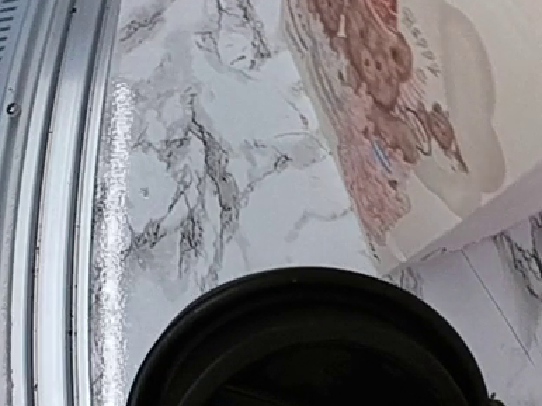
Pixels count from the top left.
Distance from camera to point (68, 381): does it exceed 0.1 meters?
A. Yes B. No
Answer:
A.
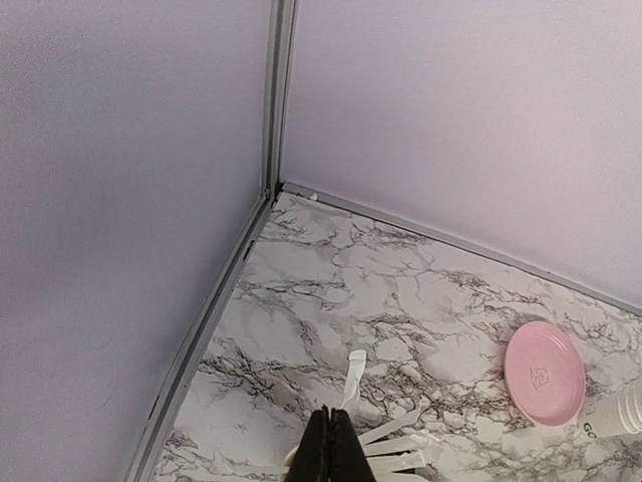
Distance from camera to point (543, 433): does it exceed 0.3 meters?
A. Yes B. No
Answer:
A.
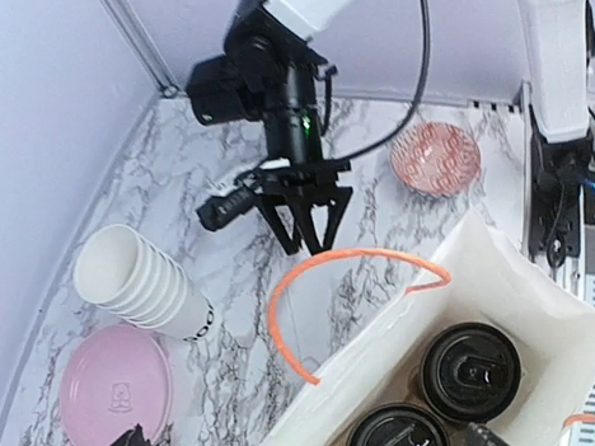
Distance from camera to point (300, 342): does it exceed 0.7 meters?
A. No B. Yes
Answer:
A.
